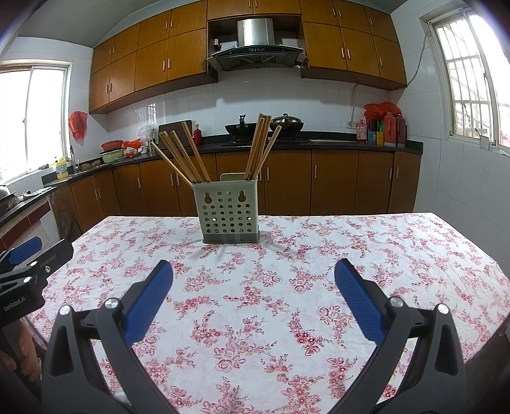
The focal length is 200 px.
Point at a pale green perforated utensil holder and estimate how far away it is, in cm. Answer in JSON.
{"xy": [227, 204], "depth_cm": 39.3}
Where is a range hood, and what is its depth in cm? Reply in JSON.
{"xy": [255, 49], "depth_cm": 124.1}
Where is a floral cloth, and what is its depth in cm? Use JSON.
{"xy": [254, 328], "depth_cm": 22.1}
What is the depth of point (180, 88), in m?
1.716
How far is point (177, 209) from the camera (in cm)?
167.3
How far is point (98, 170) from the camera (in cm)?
137.3
